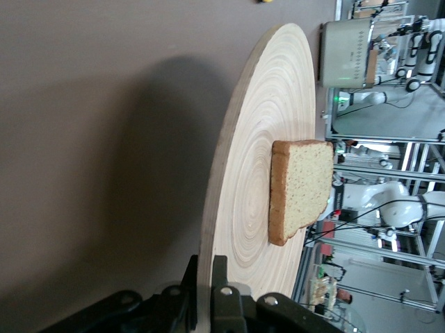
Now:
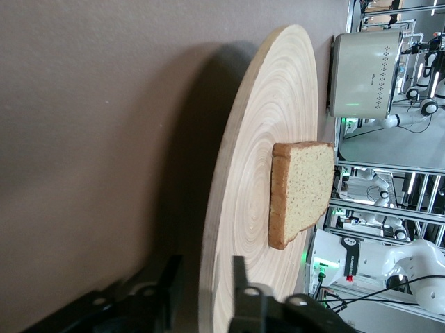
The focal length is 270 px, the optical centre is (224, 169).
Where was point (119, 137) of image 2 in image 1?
[244, 66]
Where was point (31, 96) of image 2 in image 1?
[235, 51]
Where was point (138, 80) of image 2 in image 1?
[247, 49]
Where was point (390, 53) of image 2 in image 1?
[364, 36]
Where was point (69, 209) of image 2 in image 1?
[237, 83]
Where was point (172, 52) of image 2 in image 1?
[254, 39]
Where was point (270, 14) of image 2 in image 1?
[282, 18]
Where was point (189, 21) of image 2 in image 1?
[257, 28]
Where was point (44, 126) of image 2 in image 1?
[236, 59]
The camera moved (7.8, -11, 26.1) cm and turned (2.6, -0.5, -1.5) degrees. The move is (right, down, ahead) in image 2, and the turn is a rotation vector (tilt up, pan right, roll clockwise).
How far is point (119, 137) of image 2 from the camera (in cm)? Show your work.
Same point in image 1: (244, 66)
Lens distortion: small
With the camera's turn undone = (244, 66) rotated by (-2.6, 0.5, 1.5) degrees = (249, 80)
Shift in x = 249 - 119 = 130 px
Pixels from centre = 249 - 224 = 25 px
Depth = (focal length * move right - pixels from centre * move ahead) / shift = (270 * 7.8 - 25 * 26.1) / 130 = (2106 - 652.5) / 130 = 1453.5 / 130 = 11.2 cm
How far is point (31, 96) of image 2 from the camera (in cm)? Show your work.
Same point in image 1: (235, 51)
Lens distortion: small
With the camera's turn undone = (235, 51) rotated by (-2.6, 0.5, 1.5) degrees = (240, 66)
Shift in x = 240 - 31 = 209 px
Pixels from centre = 240 - 224 = 16 px
Depth = (focal length * move right - pixels from centre * move ahead) / shift = (270 * 7.8 - 16 * 26.1) / 209 = (2106 - 417.6) / 209 = 1688.4 / 209 = 8.1 cm
